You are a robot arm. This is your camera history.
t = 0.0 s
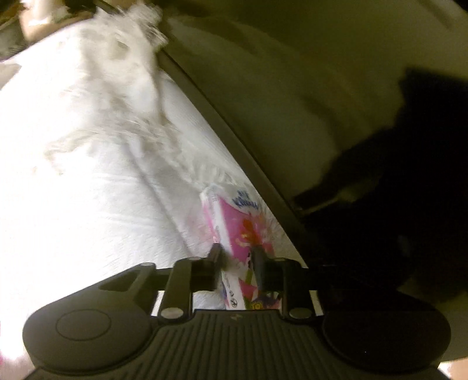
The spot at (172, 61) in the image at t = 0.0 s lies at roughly 17.3 cm from the camera.
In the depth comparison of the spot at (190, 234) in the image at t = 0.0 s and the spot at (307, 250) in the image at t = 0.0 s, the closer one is the spot at (307, 250) in the image at t = 0.0 s.
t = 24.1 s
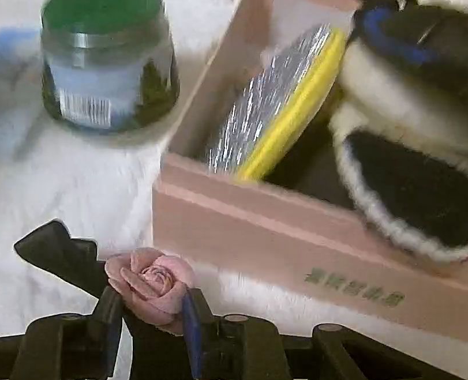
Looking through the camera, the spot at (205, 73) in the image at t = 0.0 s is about 15.3 cm away.
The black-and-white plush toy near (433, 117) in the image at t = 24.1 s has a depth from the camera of 14.5 cm.
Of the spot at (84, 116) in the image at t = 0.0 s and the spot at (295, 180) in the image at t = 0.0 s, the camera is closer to the spot at (295, 180) in the image at t = 0.0 s.
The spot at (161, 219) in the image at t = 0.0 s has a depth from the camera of 16.6 cm.
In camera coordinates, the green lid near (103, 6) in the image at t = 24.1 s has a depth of 20.1 cm.
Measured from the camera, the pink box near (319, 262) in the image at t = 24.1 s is 17.2 cm away.
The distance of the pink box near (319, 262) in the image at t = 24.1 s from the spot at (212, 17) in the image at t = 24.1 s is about 26.2 cm.
